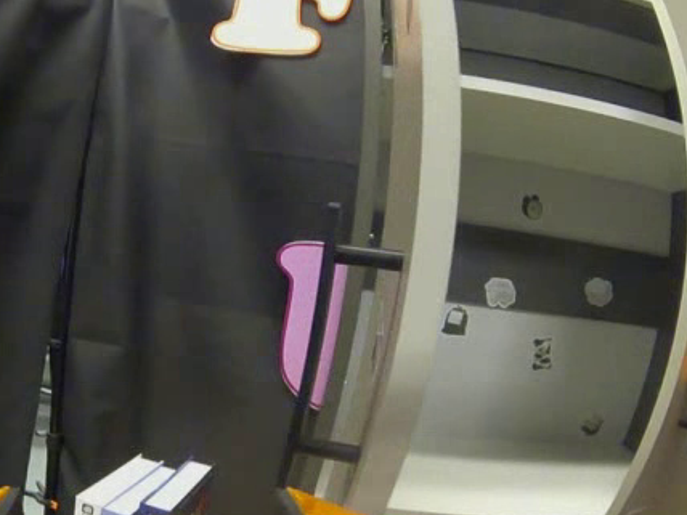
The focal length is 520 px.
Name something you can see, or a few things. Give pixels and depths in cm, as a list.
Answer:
- white cabinet [540,170]: 69.8 cm

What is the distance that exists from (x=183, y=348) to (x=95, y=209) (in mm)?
279

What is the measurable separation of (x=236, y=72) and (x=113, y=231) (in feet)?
1.099

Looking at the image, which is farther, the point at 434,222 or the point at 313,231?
the point at 313,231

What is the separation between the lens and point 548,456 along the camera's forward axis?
0.610 meters

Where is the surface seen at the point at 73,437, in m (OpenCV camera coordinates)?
(-0.413, 0.335, 0.689)

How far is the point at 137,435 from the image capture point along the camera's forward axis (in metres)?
0.721

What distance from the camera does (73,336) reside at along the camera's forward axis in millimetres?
687

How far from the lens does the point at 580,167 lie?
2.211 ft

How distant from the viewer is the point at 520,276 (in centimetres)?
68.5

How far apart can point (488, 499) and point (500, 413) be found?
225mm

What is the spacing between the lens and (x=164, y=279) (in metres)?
0.720

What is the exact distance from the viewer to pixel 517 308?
2.234 ft

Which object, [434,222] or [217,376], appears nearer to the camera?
[434,222]

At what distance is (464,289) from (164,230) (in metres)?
0.440

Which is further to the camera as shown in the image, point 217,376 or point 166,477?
point 217,376

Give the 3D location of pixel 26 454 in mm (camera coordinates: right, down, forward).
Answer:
(-448, 345, 603)

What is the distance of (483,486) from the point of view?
1.602 ft
